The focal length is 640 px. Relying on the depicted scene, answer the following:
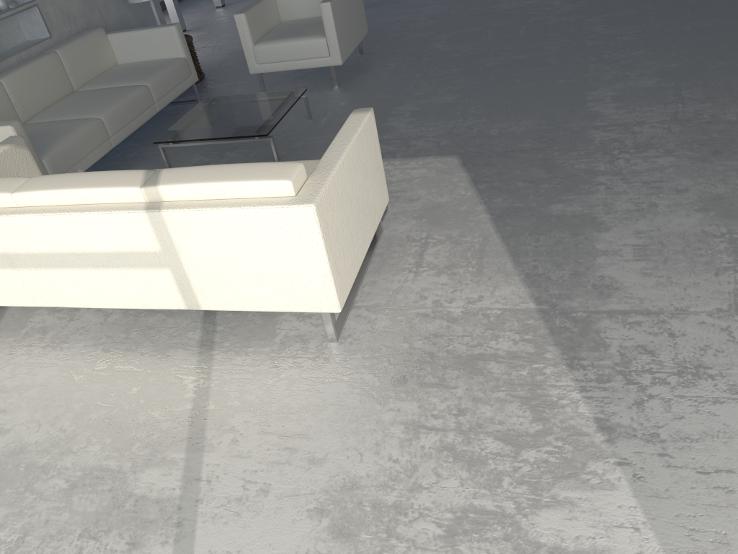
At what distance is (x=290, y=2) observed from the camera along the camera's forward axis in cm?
505

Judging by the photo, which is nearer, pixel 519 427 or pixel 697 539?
pixel 697 539

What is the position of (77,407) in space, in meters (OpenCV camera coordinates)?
(-1.06, 0.47, 2.32)

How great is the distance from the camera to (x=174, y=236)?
87.3 inches

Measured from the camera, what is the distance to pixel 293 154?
3.86 m

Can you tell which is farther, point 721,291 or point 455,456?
point 721,291

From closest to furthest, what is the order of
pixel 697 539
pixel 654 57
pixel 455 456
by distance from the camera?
pixel 697 539 → pixel 455 456 → pixel 654 57

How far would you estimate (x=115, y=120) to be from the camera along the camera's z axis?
4.05 m

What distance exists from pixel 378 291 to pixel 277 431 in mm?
756

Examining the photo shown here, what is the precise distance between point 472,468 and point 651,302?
36.9 inches

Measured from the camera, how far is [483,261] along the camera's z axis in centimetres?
262

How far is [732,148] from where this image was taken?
9.87 ft

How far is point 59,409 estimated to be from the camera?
7.64ft

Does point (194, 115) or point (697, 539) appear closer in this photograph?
point (697, 539)

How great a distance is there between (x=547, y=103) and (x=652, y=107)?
589 mm

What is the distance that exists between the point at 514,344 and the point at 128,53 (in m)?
4.09

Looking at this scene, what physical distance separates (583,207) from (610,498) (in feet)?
4.89

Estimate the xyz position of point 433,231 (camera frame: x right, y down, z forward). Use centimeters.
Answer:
(29, -20, 287)

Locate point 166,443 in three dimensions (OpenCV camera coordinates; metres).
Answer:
(-0.66, 0.55, 2.10)

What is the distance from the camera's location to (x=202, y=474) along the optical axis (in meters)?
1.97

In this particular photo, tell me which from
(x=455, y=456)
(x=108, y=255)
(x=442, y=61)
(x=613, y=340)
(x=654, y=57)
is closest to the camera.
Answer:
(x=455, y=456)

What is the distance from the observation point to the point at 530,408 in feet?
6.40

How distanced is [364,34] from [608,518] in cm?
440
